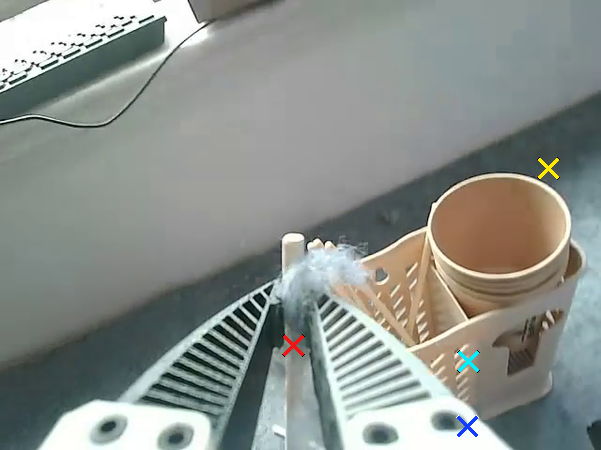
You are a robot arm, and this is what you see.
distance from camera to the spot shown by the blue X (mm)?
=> From the viewpoint of this photo, the spot shown by the blue X is 73 mm away.
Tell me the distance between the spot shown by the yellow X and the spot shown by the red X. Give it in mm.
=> Between the spot shown by the yellow X and the spot shown by the red X, the distance is 496 mm.
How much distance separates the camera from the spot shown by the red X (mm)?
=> From the viewpoint of this photo, the spot shown by the red X is 134 mm away.
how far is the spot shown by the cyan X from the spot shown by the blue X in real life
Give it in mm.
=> distance from the spot shown by the blue X to the spot shown by the cyan X is roughly 217 mm
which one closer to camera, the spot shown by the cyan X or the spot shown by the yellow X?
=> From the camera's viewpoint, the closer of the spot shown by the cyan X and the spot shown by the yellow X is the spot shown by the cyan X.
